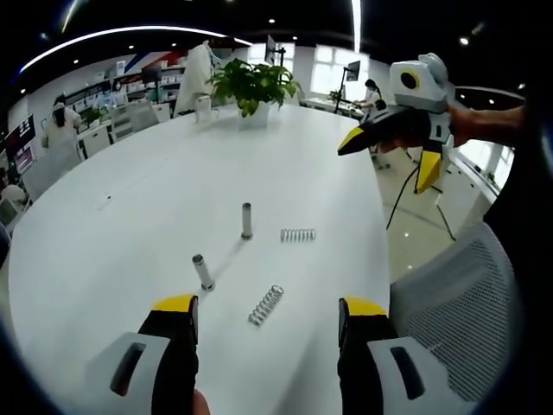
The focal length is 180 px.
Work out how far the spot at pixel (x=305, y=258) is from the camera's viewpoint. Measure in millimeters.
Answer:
245 mm, roughly.
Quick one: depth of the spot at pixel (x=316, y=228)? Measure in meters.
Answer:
It's about 0.293 m away.
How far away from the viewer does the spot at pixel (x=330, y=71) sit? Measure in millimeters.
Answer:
Estimated at 3813 mm.
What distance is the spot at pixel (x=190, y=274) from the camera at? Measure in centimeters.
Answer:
I'd estimate 20.9 cm.
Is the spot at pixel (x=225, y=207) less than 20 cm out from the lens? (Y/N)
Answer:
N
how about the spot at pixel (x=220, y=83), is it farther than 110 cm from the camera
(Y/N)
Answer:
N
